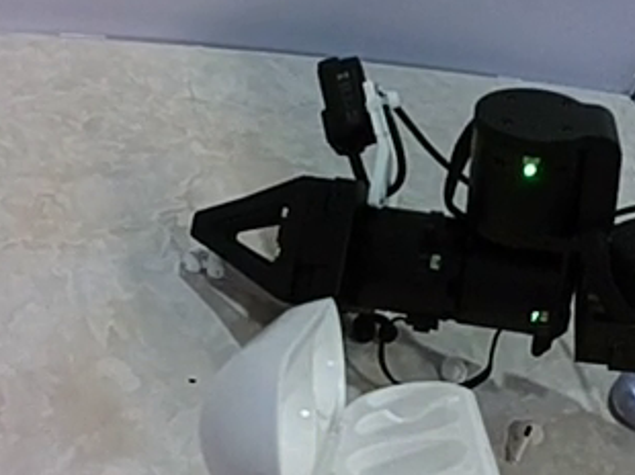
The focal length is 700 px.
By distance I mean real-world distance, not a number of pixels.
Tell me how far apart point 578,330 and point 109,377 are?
237 millimetres

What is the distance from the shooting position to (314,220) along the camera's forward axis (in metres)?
0.351

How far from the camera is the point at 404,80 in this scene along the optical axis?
71.0cm

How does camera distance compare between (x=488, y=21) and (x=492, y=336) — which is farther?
(x=488, y=21)

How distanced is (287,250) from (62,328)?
0.130 metres

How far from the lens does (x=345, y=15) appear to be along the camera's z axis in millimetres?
685

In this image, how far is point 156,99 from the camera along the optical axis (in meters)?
0.537

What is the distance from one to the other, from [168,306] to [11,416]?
0.378 feet

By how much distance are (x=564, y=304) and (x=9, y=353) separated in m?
0.283

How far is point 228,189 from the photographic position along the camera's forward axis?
48.7 cm

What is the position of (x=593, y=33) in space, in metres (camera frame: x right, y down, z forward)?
(0.363, -0.271, 0.848)

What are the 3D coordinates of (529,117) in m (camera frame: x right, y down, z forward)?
(0.095, -0.054, 0.300)

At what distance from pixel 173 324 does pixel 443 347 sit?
0.172 metres

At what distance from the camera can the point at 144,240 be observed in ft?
1.398

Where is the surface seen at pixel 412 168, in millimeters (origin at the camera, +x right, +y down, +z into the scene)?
(81, -58, 588)

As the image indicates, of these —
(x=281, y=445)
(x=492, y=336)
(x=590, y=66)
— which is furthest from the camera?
(x=590, y=66)

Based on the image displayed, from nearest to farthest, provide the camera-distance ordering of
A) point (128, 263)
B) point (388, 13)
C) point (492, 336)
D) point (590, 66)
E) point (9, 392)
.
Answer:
1. point (9, 392)
2. point (128, 263)
3. point (492, 336)
4. point (388, 13)
5. point (590, 66)

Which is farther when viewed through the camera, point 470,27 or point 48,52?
point 470,27

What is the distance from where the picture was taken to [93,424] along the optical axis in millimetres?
325

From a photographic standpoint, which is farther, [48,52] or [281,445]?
[48,52]

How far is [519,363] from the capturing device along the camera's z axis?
0.453 metres

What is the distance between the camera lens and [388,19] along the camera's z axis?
0.708m

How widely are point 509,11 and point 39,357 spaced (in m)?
0.648
